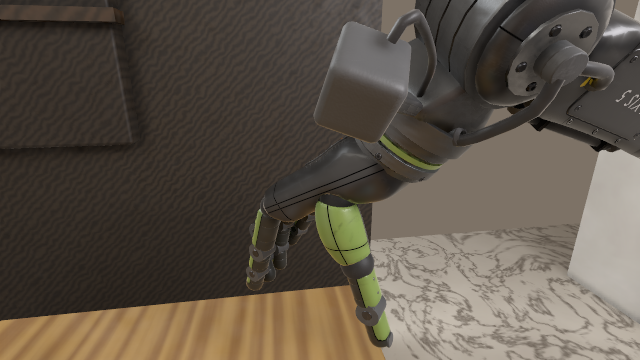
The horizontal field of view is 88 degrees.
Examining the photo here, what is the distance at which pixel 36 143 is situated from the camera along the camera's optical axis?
861 mm

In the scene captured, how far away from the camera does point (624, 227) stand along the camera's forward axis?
1622mm

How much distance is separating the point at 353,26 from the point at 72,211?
1166 millimetres

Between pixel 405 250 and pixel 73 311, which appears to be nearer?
pixel 73 311

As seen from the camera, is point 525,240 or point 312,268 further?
point 525,240

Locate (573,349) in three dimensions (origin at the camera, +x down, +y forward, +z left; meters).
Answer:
(0.728, 1.434, -1.089)

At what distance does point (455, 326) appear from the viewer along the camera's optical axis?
5.134 feet

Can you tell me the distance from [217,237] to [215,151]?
0.938 feet

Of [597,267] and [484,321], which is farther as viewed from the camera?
[597,267]

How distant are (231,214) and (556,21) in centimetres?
102.8

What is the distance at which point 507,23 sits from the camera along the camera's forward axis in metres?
0.13

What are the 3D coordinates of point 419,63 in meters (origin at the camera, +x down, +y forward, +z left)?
(-0.059, 0.170, -0.051)

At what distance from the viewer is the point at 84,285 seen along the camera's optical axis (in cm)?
106.2

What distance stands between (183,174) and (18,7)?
0.52 m

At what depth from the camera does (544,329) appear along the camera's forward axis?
5.071 feet

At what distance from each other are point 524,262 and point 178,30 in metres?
2.24

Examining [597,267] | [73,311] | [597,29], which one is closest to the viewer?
[597,29]

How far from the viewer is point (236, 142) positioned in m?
1.00

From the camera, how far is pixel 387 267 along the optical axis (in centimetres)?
203.6

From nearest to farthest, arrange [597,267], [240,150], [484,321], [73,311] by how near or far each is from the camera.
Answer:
[240,150] < [73,311] < [484,321] < [597,267]

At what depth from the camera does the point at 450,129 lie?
166 mm

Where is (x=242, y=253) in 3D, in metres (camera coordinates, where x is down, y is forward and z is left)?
(0.246, 1.116, 0.259)

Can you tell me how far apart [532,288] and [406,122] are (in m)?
2.11
